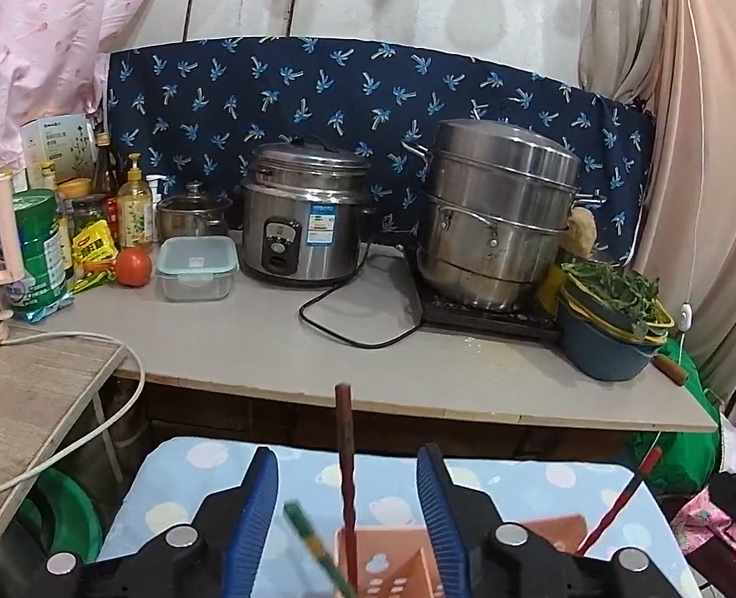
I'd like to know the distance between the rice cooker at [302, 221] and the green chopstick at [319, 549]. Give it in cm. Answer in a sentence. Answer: The distance is about 63.3 cm.
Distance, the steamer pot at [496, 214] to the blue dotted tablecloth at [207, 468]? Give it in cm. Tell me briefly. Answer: Straight line: 56.8 cm.
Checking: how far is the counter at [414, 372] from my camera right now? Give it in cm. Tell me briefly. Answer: 61.2 cm from the camera.
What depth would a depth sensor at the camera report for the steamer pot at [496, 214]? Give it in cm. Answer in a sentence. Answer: The steamer pot at [496, 214] sits about 66.4 cm away.
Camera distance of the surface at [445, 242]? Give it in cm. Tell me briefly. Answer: Approximately 72.8 cm.
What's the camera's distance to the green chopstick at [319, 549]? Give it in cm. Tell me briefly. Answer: 16.9 cm from the camera.
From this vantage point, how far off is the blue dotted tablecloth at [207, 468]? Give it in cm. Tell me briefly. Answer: Roughly 43.0 cm.
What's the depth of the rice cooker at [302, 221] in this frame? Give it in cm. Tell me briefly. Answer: 74.1 cm from the camera.
